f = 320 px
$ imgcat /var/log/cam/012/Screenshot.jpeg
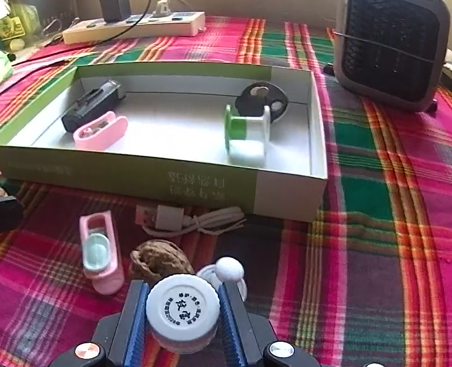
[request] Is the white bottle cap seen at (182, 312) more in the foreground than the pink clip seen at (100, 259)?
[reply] yes
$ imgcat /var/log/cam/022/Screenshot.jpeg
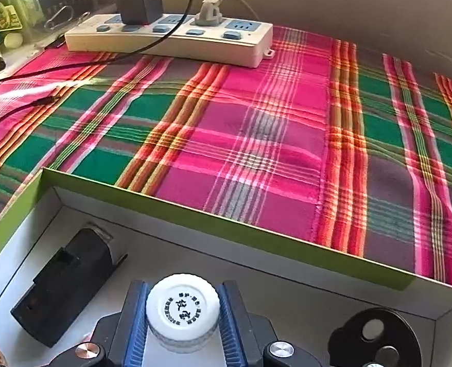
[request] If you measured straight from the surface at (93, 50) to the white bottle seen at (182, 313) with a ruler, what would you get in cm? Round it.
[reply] The distance is about 35 centimeters.
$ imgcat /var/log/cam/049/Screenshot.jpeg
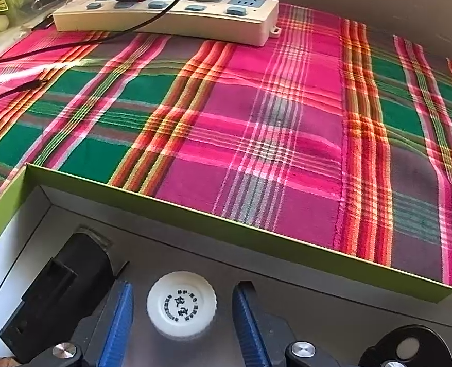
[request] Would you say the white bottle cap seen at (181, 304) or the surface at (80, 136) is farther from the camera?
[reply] The farther one is the surface at (80, 136).
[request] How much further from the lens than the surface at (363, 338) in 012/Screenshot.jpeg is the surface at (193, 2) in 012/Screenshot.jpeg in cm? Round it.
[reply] The surface at (193, 2) in 012/Screenshot.jpeg is farther by 46 centimeters.
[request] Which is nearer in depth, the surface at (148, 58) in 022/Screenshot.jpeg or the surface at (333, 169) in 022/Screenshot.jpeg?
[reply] The surface at (333, 169) in 022/Screenshot.jpeg.
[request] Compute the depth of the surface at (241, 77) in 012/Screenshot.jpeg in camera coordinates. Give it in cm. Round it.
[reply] Approximately 28 centimeters.
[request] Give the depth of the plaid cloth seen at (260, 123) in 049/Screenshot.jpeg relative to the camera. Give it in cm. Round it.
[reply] 20 centimeters, roughly.
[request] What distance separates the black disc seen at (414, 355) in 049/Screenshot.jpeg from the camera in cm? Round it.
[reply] Somewhere near 9 centimeters.
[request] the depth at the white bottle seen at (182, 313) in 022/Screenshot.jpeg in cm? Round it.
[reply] It's about 10 centimeters away.
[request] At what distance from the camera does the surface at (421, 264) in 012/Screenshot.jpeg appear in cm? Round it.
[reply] It's 16 centimeters away.
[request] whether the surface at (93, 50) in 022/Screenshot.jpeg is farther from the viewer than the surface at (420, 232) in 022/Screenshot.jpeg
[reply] yes
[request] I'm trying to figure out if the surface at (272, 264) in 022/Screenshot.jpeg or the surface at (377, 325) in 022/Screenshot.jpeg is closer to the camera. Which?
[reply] Closer: the surface at (377, 325) in 022/Screenshot.jpeg
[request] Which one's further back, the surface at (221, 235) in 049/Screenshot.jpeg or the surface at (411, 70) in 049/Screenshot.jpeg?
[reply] The more distant is the surface at (411, 70) in 049/Screenshot.jpeg.
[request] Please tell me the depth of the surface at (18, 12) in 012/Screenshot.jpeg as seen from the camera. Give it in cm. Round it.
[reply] 49 centimeters from the camera.
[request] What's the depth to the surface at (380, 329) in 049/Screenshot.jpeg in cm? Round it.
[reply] It's roughly 12 centimeters from the lens.
